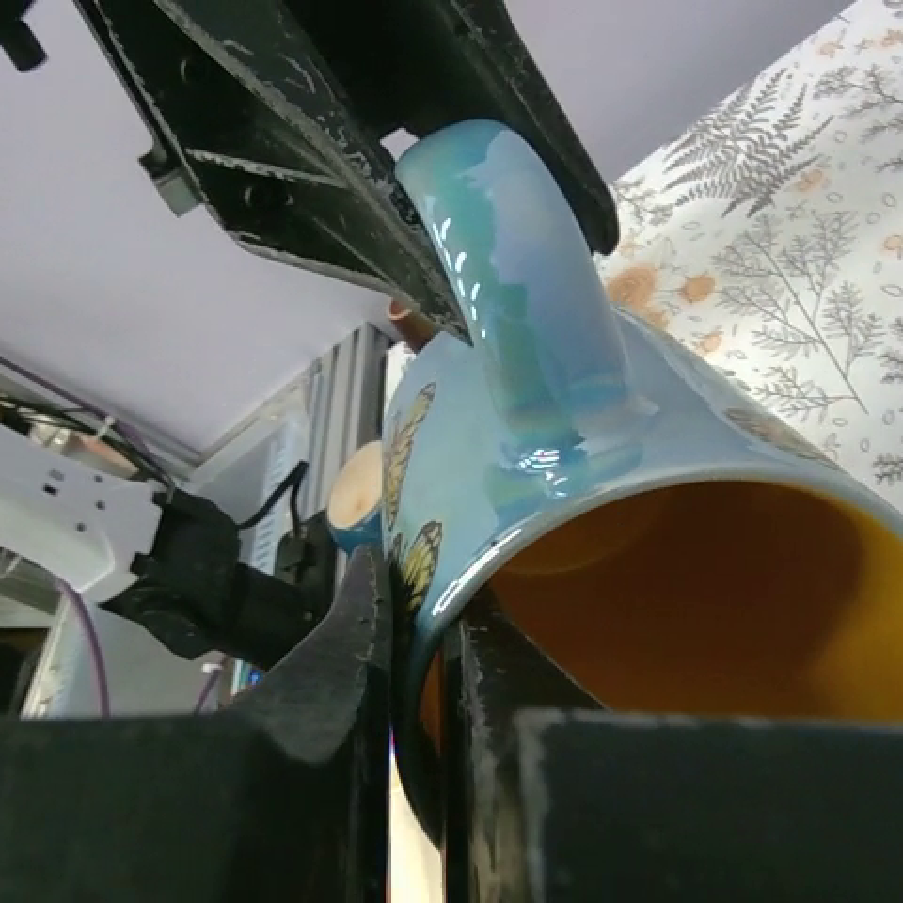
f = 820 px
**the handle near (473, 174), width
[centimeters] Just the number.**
1.9

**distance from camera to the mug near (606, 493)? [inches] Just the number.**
4.0

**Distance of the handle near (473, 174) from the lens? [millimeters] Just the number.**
115

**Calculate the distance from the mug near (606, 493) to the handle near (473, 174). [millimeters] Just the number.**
49

